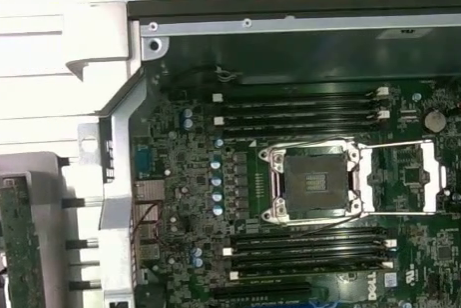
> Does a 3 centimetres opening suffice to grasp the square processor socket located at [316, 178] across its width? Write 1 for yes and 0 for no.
0
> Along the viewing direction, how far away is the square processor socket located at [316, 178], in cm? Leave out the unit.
36.0
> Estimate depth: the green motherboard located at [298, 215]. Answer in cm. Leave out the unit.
36.1
